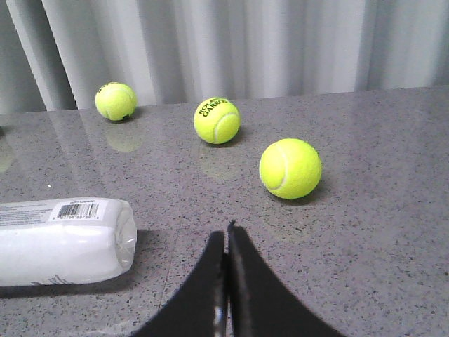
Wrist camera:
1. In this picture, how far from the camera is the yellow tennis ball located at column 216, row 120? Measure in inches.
18.8
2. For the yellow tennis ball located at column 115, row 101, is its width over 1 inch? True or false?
true
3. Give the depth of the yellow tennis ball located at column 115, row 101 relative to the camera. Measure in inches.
22.9
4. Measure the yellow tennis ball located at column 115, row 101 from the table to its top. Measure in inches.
2.4
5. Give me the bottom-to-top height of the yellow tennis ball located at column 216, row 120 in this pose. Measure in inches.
2.4
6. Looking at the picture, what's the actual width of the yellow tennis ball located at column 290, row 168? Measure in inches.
2.5
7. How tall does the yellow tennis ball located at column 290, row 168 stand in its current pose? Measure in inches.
2.5
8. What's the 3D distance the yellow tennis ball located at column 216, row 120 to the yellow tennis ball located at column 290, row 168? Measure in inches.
6.3
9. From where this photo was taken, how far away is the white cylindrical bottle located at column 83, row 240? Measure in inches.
10.9
